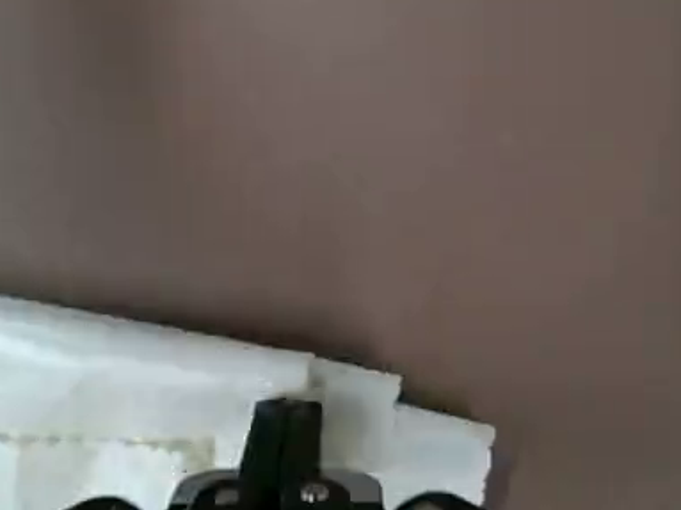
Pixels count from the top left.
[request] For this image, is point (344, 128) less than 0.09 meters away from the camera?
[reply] no
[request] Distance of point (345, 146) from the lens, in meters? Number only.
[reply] 0.187
